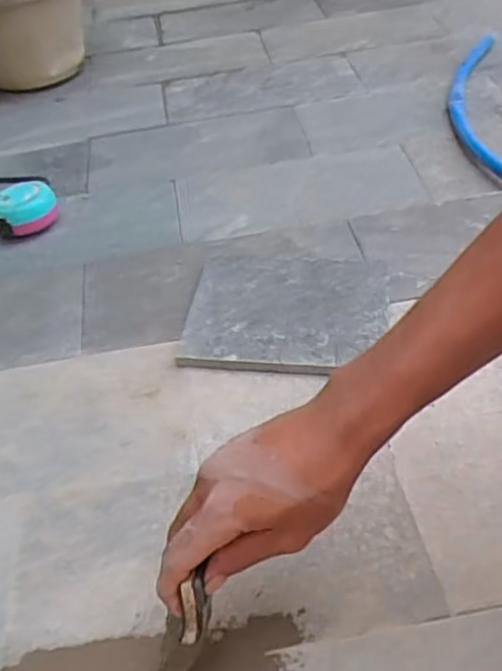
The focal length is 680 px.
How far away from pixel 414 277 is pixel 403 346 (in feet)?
1.09

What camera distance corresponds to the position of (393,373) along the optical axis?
0.37 m

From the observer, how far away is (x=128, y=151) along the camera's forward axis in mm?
941

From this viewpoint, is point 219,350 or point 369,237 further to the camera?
point 369,237

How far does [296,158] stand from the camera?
88.5 cm

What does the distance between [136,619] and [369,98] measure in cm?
78.6

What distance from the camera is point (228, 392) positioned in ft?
2.01

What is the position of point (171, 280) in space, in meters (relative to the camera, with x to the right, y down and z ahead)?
(-0.084, -0.059, 0.725)

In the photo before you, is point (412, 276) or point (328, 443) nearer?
point (328, 443)

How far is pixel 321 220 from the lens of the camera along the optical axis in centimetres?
77.7

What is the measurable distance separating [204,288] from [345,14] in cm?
75.8

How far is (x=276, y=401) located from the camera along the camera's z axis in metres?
0.60

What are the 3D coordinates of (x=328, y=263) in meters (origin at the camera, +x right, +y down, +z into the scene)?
(0.080, -0.075, 0.706)

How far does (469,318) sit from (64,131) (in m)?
0.81

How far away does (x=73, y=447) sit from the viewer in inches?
23.01

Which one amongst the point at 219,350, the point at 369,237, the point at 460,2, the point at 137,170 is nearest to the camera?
the point at 219,350

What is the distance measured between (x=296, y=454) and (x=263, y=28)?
3.388ft

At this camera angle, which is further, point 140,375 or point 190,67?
point 190,67

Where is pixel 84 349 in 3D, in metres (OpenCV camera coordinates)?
(-0.163, 0.013, 0.668)

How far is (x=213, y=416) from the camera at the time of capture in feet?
1.96

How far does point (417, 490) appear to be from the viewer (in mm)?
525

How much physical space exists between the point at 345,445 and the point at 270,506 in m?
0.05

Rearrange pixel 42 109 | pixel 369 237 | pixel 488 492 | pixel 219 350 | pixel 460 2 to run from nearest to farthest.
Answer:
pixel 488 492, pixel 219 350, pixel 369 237, pixel 42 109, pixel 460 2
